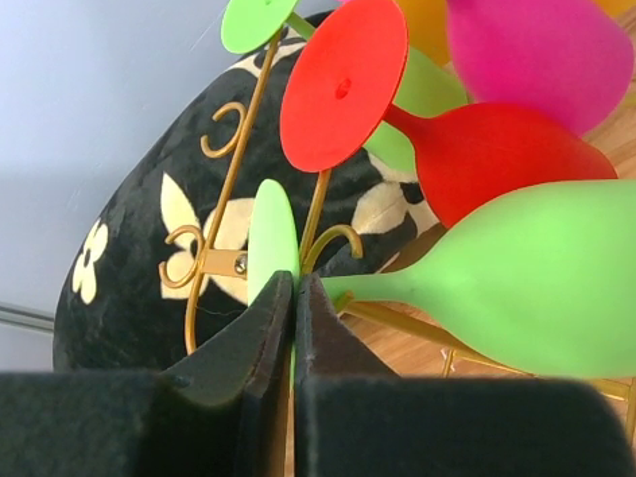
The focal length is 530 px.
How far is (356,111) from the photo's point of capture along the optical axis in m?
0.199

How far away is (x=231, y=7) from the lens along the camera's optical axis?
1.061 ft

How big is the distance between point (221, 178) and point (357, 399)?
1.591ft

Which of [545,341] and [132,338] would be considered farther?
[132,338]

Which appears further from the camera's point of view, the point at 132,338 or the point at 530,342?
the point at 132,338

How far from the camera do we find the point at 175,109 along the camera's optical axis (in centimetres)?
73.6

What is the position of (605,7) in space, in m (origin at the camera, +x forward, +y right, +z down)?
(0.291, 0.164, -0.132)

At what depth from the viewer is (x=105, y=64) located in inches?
26.03

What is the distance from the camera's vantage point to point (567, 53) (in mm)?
256

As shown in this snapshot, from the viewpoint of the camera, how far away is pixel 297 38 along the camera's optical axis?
0.606m

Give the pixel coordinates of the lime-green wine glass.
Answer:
[581, 291]

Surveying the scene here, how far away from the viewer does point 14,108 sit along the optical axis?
688 mm

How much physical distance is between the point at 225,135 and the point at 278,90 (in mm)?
70

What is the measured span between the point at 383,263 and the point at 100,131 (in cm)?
49.2

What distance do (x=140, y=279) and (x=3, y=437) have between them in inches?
22.27

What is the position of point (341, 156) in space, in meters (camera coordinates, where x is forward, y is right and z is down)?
(0.197, 0.009, -0.031)

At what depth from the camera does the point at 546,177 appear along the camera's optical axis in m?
0.233

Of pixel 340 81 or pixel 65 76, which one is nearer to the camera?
pixel 340 81
